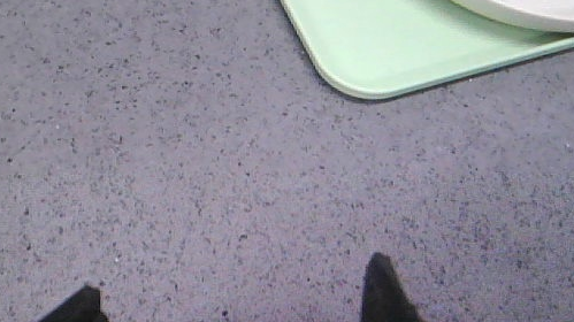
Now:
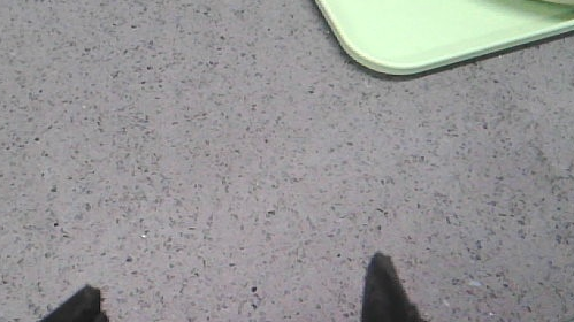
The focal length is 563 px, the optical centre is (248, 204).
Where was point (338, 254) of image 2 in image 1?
[308, 279]
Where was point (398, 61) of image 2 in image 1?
[371, 84]
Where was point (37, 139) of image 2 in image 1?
[10, 160]
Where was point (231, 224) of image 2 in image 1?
[204, 249]
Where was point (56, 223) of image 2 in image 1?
[29, 247]
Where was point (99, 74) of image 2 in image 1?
[73, 93]
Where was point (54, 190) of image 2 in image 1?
[27, 213]
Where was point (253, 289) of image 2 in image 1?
[224, 313]
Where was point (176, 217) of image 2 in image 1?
[149, 242]
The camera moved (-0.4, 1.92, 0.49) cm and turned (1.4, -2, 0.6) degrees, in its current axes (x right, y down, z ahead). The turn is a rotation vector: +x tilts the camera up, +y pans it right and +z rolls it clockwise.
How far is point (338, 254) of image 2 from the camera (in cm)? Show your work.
In image 1: (308, 279)
Lens distortion: small
Without the rotation = (308, 279) rotated by (-1.4, 2, -0.6) degrees = (329, 293)
Parallax in y = 293 - 254 = 39 px
Pixels from centre = 293 - 204 = 89 px
Depth = (focal length · move down - pixels from centre · move ahead) / parallax = (563 · 1.92 - 89 · 0.49) / 39 = (1080.96 - 43.61) / 39 = 1037.35 / 39 = 26.6 cm
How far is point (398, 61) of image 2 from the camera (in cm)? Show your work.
In image 1: (371, 84)
Lens distortion: small
Without the rotation = (371, 84) rotated by (-1.4, 2, -0.6) degrees = (390, 96)
Parallax in y = 96 - 61 = 35 px
Pixels from centre = 96 - 204 = -108 px
Depth = (focal length · move down - pixels from centre · move ahead) / parallax = (563 · 1.92 - (-108) · 0.49) / 35 = (1080.96 - (-52.92)) / 35 = 1133.88 / 35 = 32.4 cm
